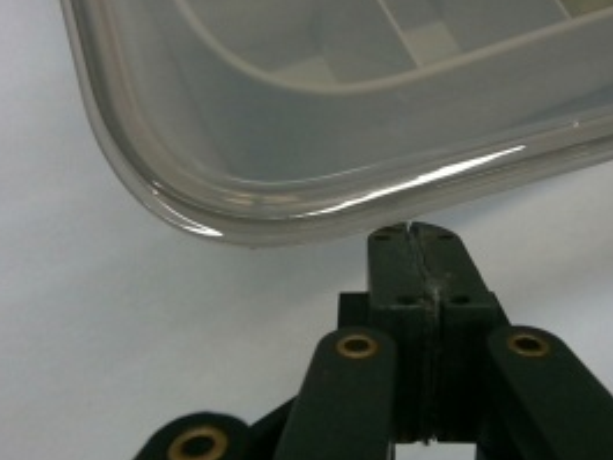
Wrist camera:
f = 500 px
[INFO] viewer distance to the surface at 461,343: 7.7 centimeters.
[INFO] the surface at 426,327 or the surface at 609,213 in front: The surface at 426,327.
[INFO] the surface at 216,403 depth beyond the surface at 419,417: 8.3 centimeters.
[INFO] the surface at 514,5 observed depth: 18.0 centimeters.
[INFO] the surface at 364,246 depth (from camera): 18.4 centimeters.
